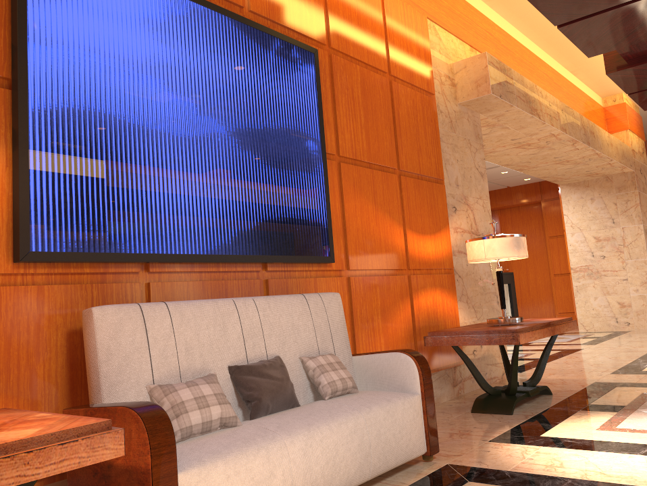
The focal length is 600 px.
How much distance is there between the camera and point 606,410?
4.14m

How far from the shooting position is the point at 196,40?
3.18m

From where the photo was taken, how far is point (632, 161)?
10.4 meters

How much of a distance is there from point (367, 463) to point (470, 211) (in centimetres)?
357

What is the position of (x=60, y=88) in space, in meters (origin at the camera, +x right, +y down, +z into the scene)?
(-1.13, -0.66, 2.54)

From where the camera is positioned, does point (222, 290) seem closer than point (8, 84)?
No

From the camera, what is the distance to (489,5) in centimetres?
695

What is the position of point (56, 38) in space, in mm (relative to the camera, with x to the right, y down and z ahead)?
(-1153, -883, 2554)

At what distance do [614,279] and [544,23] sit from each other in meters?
5.20

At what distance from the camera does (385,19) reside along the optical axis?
194 inches

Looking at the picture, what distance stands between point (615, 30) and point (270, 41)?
3.91m

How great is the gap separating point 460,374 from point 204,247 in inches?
119

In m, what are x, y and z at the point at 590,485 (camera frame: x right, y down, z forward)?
(1.17, 1.06, 2.66)

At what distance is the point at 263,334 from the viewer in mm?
2970

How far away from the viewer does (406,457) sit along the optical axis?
9.88 ft

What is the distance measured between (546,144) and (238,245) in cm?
597

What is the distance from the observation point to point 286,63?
147 inches

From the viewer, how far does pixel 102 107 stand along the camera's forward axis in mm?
2689

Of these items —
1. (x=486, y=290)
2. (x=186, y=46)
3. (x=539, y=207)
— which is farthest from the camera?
(x=539, y=207)

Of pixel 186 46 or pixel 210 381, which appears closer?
pixel 210 381

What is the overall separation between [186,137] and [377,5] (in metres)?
2.55

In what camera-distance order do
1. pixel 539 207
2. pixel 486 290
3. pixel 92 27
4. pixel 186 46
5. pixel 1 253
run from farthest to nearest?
pixel 539 207, pixel 486 290, pixel 186 46, pixel 92 27, pixel 1 253
